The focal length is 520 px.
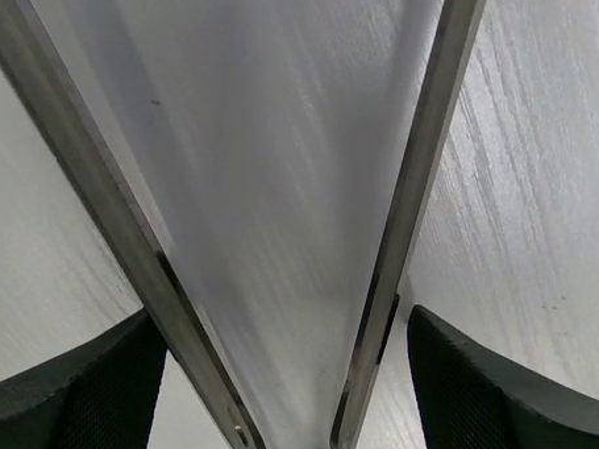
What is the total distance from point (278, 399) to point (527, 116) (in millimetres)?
109

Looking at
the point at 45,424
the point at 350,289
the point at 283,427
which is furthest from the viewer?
the point at 283,427

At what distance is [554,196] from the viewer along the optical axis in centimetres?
13.5

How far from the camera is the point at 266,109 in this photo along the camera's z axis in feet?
0.415

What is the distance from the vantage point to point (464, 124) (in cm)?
12.8

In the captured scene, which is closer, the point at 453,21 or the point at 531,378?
the point at 531,378

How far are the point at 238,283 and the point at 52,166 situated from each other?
0.058 meters

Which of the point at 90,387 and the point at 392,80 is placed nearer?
the point at 90,387

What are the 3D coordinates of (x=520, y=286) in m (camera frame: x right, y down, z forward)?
(0.063, 0.018, 0.145)

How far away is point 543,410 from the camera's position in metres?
0.075

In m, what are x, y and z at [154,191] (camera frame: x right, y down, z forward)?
(-0.038, -0.008, 0.135)

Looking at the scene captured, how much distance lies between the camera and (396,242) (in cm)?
14.0

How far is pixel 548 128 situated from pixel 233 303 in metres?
0.095

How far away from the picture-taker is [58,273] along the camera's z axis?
0.145m

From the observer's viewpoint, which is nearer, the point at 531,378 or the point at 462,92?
the point at 531,378

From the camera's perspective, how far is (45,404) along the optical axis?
76 millimetres

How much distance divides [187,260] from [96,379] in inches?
2.06

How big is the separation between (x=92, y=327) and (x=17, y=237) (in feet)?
0.109

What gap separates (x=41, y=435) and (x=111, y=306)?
0.077 m

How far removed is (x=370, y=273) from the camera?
0.144 metres

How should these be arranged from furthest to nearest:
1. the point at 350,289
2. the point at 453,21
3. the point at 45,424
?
the point at 350,289 → the point at 453,21 → the point at 45,424

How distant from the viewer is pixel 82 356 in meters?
0.099

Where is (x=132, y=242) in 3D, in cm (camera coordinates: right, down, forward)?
(-4.6, 0.5, 14.1)
